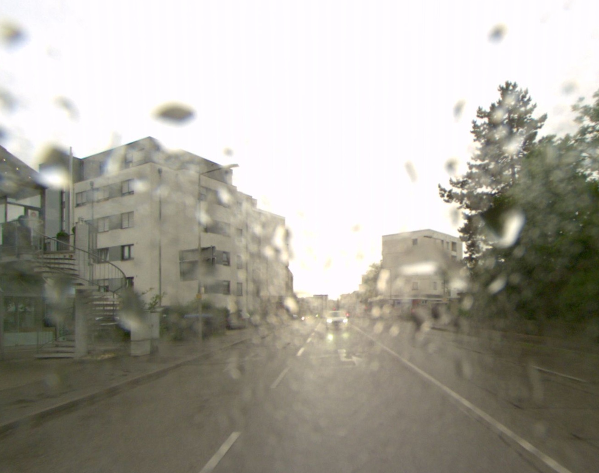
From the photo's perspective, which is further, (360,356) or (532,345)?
(532,345)

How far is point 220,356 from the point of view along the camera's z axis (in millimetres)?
15698

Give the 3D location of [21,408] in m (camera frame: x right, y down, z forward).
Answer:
(-4.83, 3.05, 7.59)

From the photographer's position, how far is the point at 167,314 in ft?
75.0

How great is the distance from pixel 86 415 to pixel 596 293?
17902 mm

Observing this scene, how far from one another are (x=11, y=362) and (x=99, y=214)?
2941 centimetres

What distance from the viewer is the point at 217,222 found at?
41.9 metres

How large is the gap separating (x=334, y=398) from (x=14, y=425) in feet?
16.5

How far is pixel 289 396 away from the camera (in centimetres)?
777

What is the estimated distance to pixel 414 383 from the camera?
27.2ft

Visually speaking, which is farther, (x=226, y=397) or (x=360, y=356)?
(x=360, y=356)

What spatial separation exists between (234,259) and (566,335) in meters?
31.7

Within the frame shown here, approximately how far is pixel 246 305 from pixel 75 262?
31.6 metres

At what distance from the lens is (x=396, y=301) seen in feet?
226

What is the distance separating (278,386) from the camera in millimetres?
8958

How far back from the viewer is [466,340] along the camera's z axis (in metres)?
20.1

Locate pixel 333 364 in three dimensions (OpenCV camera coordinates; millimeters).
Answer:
(1040, 3737, 11788)

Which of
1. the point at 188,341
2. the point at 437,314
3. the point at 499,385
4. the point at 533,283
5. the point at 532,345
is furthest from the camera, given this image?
the point at 437,314

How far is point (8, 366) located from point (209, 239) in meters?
27.4

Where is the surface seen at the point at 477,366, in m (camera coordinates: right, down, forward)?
(4.94, 3.53, 10.67)

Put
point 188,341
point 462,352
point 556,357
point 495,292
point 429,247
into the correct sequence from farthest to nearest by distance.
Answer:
point 429,247 > point 495,292 > point 188,341 > point 462,352 > point 556,357

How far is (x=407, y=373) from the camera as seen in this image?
9602mm

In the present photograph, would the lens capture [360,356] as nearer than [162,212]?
Yes
